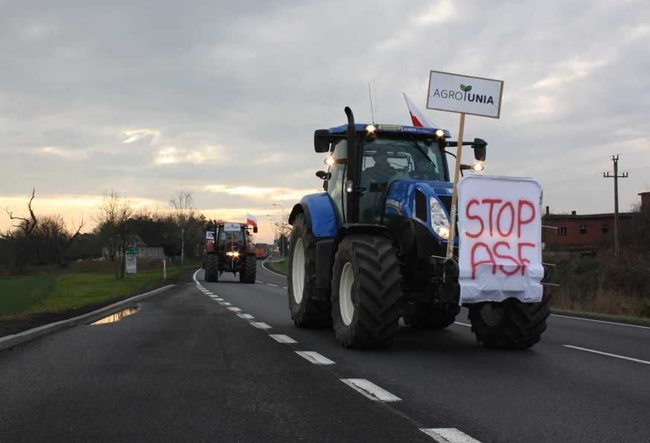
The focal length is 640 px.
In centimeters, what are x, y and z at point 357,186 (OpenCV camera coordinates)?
(45, -48, 870)

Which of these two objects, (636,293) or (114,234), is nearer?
(636,293)

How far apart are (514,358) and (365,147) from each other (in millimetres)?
3416

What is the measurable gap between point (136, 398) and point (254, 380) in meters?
1.14

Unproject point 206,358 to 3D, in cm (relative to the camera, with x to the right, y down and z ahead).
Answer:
(-134, 155, 719)

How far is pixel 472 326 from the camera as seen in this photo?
27.5 feet

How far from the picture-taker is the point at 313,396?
521 cm

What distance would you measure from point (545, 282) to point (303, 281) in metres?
4.24

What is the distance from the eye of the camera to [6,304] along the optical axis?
73.6ft

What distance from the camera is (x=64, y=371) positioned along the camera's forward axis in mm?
6417

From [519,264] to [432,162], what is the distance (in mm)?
2275

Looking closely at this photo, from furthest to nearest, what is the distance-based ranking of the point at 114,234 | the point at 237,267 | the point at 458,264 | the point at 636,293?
the point at 114,234 → the point at 237,267 → the point at 636,293 → the point at 458,264

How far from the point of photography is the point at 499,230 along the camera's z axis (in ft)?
23.6

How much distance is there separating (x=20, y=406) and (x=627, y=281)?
80.8 feet

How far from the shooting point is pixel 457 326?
36.7 ft

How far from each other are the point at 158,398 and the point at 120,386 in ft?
2.17

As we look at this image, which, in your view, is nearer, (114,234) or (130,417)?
(130,417)

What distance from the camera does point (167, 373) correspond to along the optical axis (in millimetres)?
6287

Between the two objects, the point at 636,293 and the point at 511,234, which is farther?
the point at 636,293

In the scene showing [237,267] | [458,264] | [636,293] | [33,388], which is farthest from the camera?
[237,267]

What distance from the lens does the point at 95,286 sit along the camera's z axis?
34871 millimetres

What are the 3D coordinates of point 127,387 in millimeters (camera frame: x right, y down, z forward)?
(-1739, 1457, 5599)

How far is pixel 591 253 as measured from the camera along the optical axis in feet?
145
